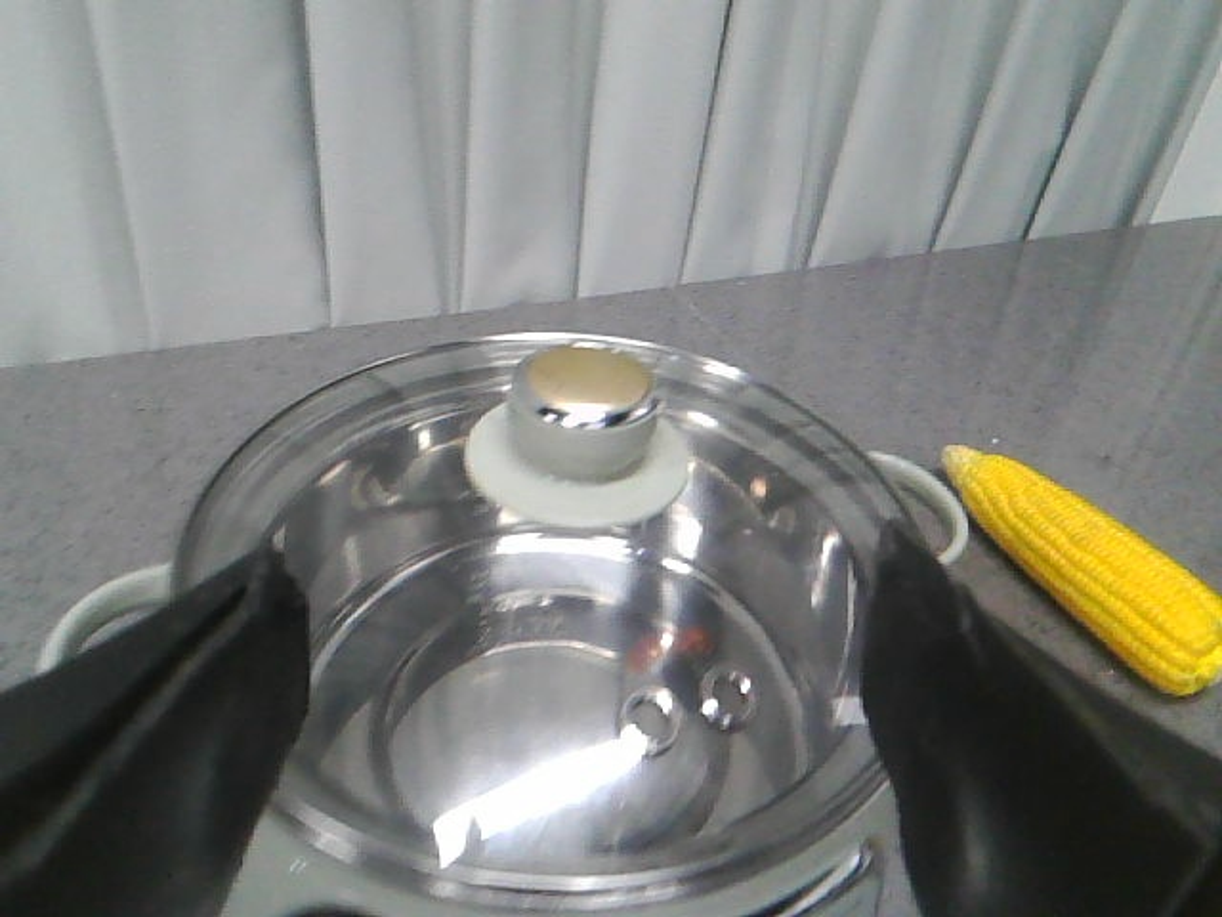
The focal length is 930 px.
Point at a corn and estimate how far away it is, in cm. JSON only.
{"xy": [1114, 581], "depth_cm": 46.0}
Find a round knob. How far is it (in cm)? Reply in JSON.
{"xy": [583, 405], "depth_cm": 26.6}
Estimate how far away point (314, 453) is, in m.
0.334
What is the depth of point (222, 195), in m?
0.580
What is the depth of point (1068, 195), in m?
0.908
